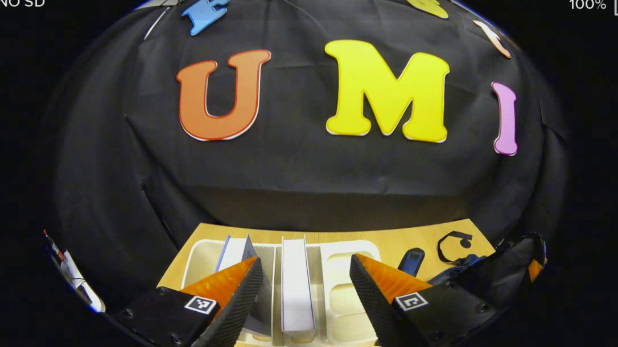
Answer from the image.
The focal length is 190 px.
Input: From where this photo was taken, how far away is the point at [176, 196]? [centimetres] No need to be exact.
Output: 55
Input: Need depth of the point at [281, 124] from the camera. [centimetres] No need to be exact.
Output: 44
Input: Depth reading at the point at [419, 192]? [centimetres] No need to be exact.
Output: 47
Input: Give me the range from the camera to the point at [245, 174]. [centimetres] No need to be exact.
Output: 49
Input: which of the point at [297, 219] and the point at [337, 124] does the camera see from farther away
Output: point at [297, 219]
